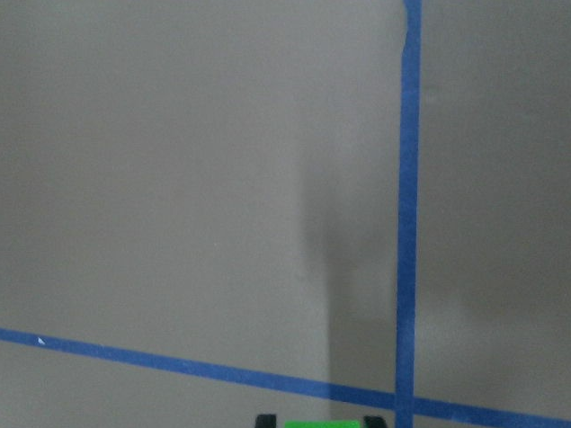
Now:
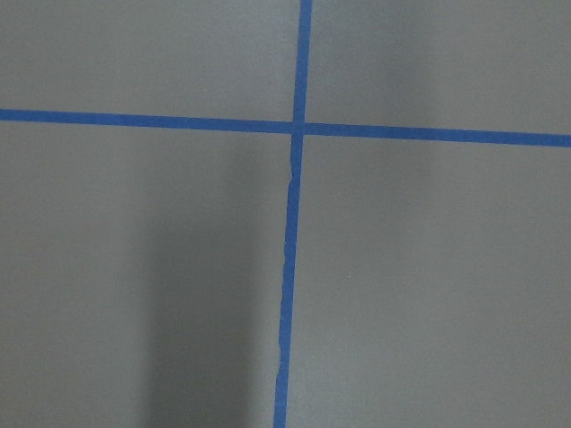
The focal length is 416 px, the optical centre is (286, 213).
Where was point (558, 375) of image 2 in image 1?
out of view
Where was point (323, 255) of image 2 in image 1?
out of view
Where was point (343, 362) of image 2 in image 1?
[510, 26]
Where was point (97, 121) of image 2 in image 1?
out of view
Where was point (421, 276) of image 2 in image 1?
out of view
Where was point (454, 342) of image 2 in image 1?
out of view
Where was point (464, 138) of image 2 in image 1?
out of view
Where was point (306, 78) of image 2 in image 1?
out of view
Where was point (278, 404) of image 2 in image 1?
[406, 106]
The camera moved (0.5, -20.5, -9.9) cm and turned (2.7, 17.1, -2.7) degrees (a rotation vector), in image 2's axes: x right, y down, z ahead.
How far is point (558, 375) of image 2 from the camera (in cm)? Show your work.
In image 1: out of view, so can't triangulate
Depth ≈ 33.6 cm
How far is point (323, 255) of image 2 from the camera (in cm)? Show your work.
In image 1: out of view, so can't triangulate
Depth ≈ 34.6 cm
